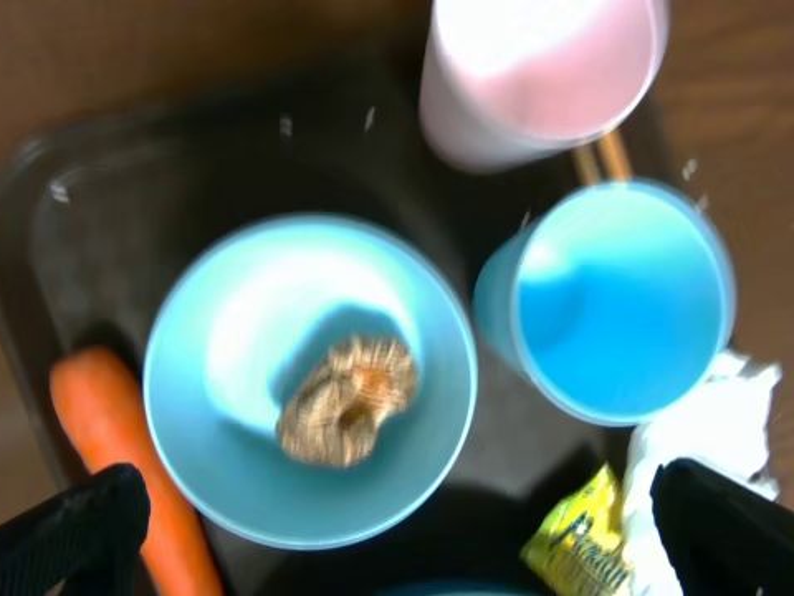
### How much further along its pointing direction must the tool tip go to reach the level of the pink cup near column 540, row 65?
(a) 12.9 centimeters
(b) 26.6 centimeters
a

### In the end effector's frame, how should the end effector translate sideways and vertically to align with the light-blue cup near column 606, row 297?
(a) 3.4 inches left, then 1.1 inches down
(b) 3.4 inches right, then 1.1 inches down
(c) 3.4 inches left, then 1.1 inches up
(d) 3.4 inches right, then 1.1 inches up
b

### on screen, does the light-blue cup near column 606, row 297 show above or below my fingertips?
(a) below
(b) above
b

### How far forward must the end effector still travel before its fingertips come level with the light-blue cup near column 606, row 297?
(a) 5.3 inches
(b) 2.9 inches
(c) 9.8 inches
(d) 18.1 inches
a

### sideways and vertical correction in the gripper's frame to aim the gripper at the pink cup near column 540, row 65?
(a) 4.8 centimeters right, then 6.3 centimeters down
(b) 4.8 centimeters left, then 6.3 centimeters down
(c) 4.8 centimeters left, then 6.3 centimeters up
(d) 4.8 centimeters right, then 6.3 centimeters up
d

